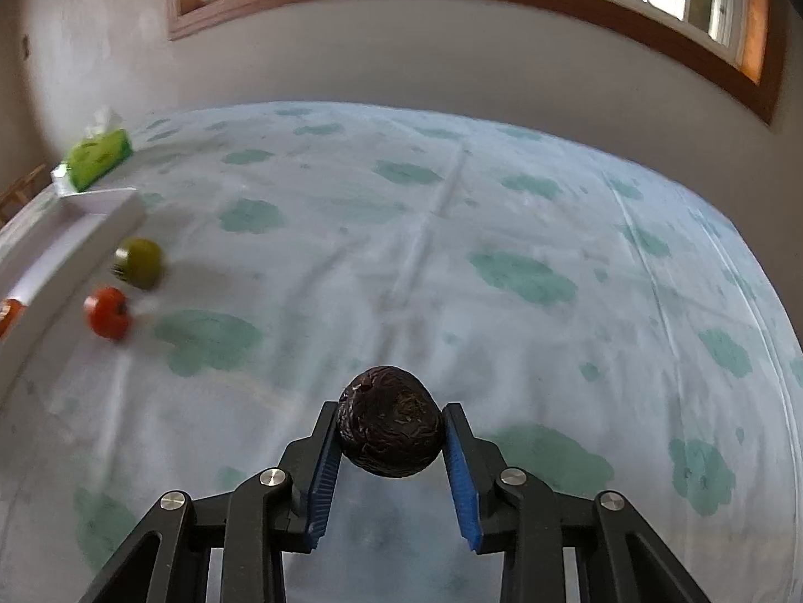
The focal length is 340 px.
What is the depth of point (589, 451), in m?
0.129
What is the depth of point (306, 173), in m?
0.288
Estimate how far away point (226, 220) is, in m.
0.240
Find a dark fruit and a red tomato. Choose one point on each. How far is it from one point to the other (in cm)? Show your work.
Dark fruit: at (391, 433), depth ≈ 10.2 cm
Red tomato: at (108, 317), depth ≈ 15.0 cm
Difference across the image ≈ 17.1 cm
Depth difference = 15.0 - 10.2 = 4.8 cm
Straight-line distance = √(difference across the image² + depth difference²) = √(17.1² + 4.8²) = 17.8 cm
